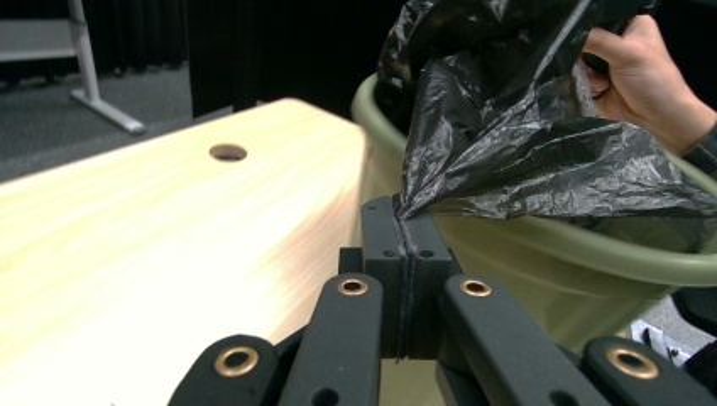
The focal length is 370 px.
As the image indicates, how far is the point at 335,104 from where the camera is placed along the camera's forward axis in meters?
1.615

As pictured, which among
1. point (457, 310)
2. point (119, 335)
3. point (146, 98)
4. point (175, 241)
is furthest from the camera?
point (146, 98)

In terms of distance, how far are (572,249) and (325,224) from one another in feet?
0.998

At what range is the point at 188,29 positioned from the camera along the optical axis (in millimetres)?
1370

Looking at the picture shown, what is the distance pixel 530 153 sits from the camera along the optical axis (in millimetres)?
120

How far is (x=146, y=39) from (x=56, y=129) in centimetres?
89.4

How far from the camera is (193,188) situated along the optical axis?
42.1 cm

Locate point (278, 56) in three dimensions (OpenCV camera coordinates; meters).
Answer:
(-0.359, -0.653, 1.632)

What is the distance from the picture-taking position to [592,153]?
124 mm

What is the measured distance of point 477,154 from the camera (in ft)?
0.375

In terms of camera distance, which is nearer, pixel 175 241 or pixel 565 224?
pixel 565 224

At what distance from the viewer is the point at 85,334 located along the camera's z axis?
260mm

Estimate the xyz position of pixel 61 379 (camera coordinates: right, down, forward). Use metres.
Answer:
(-0.190, 0.113, 0.234)

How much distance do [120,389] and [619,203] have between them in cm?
29.2

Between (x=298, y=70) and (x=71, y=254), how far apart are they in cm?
145.4

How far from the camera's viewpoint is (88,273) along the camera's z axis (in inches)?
11.85

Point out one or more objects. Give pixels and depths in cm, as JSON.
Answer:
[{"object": "bag", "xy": [523, 144], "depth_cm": 11.9}]

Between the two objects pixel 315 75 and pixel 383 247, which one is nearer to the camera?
pixel 383 247
